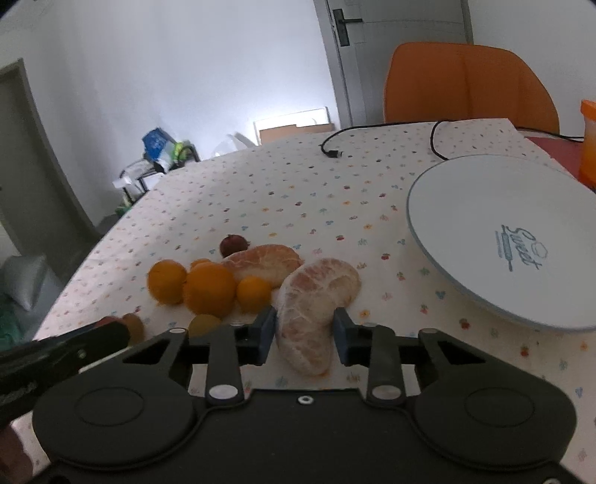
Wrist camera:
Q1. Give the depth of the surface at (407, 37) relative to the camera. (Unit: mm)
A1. 1148 millimeters.

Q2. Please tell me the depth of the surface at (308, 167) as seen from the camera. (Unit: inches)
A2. 14.4 inches.

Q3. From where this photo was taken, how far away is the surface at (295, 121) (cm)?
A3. 157.9 centimeters.

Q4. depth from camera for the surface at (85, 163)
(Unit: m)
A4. 1.862 meters.

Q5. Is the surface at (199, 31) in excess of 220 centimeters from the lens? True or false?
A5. False.

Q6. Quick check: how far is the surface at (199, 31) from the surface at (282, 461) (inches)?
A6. 75.4 inches.

